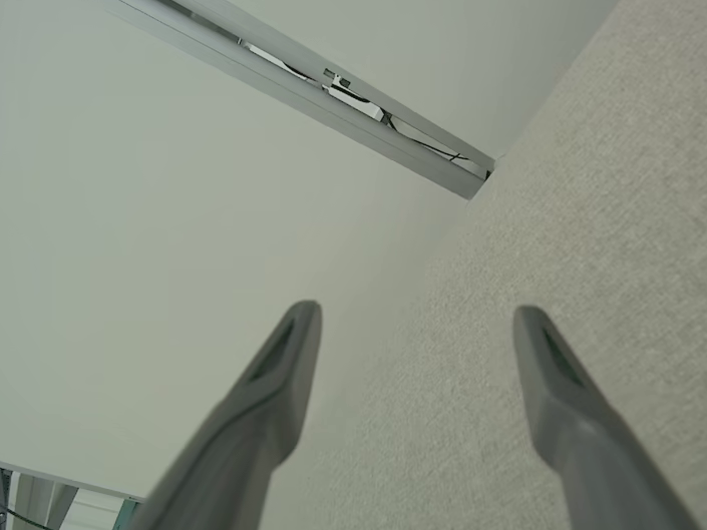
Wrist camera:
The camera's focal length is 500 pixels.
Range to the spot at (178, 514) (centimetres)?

6.4cm

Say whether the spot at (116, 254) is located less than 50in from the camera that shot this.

yes

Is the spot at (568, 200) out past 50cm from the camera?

no

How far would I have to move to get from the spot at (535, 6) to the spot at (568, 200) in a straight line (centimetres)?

42.8cm

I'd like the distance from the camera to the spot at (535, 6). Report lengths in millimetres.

562mm

